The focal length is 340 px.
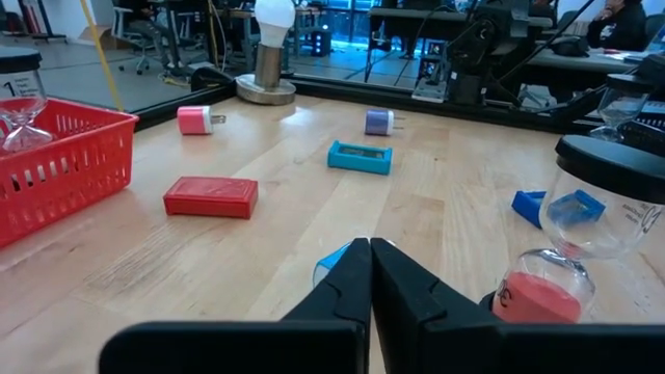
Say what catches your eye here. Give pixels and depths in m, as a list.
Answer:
- flat red rectangular block [211, 195]: 0.240 m
- teal rectangular block [360, 157]: 0.324 m
- red slotted basket [62, 165]: 0.215 m

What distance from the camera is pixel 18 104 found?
23.0cm

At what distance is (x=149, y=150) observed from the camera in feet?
1.11

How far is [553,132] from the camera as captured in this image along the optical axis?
1.586 feet

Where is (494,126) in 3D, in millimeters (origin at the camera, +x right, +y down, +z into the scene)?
(232, -95, 490)

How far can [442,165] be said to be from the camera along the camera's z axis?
1.166 feet

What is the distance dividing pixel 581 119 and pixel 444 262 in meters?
0.41

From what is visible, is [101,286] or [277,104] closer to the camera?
[101,286]

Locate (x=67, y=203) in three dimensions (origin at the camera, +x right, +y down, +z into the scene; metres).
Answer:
(-0.182, 0.008, 0.226)

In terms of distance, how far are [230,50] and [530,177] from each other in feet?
12.54

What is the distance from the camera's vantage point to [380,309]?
8.7 cm

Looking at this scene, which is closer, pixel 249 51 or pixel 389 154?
pixel 389 154

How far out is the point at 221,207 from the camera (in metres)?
0.24

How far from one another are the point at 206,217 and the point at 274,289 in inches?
3.52

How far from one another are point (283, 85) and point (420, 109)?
0.22m

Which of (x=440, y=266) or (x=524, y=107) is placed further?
(x=524, y=107)

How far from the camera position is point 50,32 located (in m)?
4.99

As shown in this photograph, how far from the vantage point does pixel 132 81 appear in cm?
352.6
